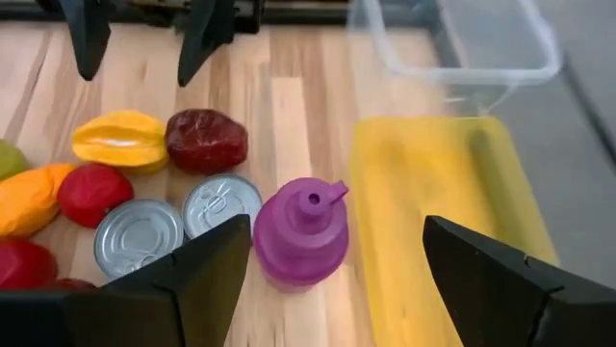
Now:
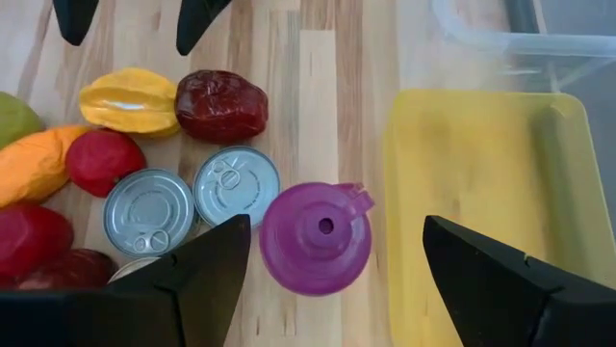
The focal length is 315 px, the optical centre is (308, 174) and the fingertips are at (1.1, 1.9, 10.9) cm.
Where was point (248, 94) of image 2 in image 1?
[231, 128]
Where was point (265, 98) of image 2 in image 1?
[245, 132]
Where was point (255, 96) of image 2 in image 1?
[237, 130]
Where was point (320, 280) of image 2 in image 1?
[311, 259]
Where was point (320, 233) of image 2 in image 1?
[311, 204]
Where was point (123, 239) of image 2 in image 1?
[113, 266]
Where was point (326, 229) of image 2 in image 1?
[314, 202]
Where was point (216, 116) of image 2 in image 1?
[203, 146]
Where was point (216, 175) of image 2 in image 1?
[203, 201]
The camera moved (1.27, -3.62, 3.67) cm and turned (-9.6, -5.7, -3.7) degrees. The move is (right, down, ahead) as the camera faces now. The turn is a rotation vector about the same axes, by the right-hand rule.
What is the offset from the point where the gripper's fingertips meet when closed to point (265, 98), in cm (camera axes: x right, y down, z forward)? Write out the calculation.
In image 1: (245, 132)
Lens distortion: small
Without the rotation = (245, 132) rotated by (9.6, 5.7, 3.7) degrees = (280, 74)
Disparity in y = 74 - 98 = -24 px
Pixels from centre = 74 - 174 = -100 px
Depth = (focal length · move down - pixels from centre · move ahead) / disparity = (315 · (-3.62) - (-100) · 3.67) / (-24) = (-1140.3 - (-367)) / (-24) = -773.3 / (-24) = 32.2 cm
Right of the camera = (x - centre x) · depth / focal length = (265 - 308) · 32.2 / 315 = -4.4 cm
Down from the camera = (y - centre y) · depth / focal length = (98 - 174) · 32.2 / 315 = -7.8 cm
Offset = (right, down, depth) - fingertips = (-4.4, -7.8, 32.2) - (1.1, 1.9, 10.9) = (-5.5, -9.7, 21.3) cm
Between the fingers? no
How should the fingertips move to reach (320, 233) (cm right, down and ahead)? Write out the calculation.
In image 1: (311, 204)
Lens distortion: small
Without the rotation = (311, 204) rotated by (9.6, 5.7, 3.7) degrees = (342, 152)
Disparity in y = 152 - 233 = -81 px
Pixels from centre = 152 - 174 = -22 px
Depth = (focal length · move down - pixels from centre · move ahead) / disparity = (315 · (-3.62) - (-22) · 3.67) / (-81) = (-1140.3 - (-80.74)) / (-81) = -1059.56 / (-81) = 13.1 cm
Right of the camera = (x - centre x) · depth / focal length = (320 - 308) · 13.1 / 315 = 0.5 cm
Down from the camera = (y - centre y) · depth / focal length = (233 - 174) · 13.1 / 315 = 2.5 cm
Offset = (right, down, depth) - fingertips = (0.5, 2.5, 13.1) - (1.1, 1.9, 10.9) = (-0.6, 0.6, 2.2) cm
Between the fingers? no
